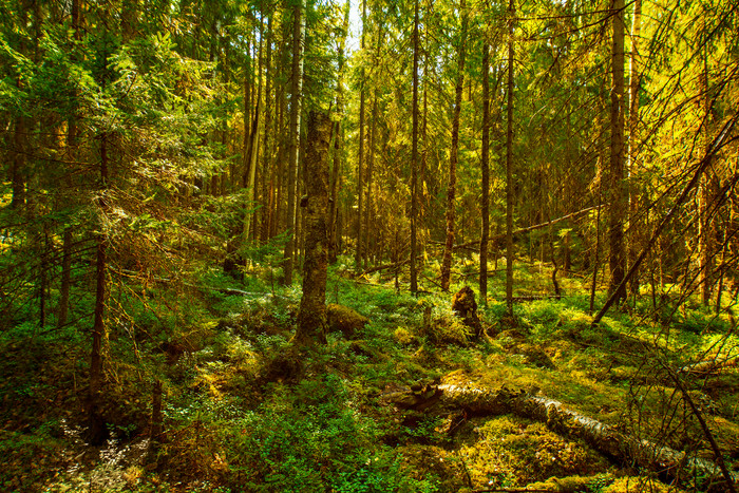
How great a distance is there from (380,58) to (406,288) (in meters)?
8.83

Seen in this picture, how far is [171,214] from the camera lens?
4715 millimetres

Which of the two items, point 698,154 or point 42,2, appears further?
point 42,2

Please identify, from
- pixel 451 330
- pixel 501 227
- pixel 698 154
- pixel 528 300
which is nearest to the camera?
pixel 698 154

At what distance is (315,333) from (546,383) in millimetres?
4614

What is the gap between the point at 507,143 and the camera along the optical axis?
1083 cm

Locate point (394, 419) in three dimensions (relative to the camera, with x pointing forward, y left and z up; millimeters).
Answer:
(5469, -391, -2727)

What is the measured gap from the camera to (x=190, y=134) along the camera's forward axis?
5293 millimetres

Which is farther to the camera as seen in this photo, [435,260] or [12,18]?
[435,260]

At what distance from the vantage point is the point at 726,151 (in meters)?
2.19

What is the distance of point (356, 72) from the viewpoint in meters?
14.1

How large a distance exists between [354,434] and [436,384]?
194 centimetres

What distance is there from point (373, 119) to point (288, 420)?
14.8 m

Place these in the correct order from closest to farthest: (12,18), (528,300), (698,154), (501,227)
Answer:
(698,154), (12,18), (528,300), (501,227)

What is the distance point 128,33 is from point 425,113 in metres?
9.79

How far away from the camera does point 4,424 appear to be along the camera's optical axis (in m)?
4.31

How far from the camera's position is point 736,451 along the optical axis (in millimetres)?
3846

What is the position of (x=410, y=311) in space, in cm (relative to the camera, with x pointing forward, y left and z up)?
(1119, -131, -211)

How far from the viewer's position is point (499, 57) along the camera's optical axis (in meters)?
4.29

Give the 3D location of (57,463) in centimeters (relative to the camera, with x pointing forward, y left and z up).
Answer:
(398, 358, -250)

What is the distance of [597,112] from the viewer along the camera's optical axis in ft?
11.0

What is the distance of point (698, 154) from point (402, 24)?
1252 centimetres
